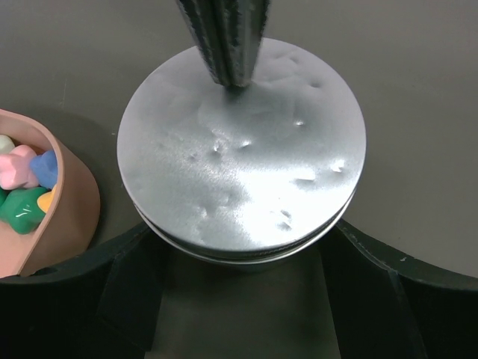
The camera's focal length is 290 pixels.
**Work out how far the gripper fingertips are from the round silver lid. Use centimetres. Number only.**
6.6

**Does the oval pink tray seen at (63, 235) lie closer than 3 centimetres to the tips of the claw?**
no

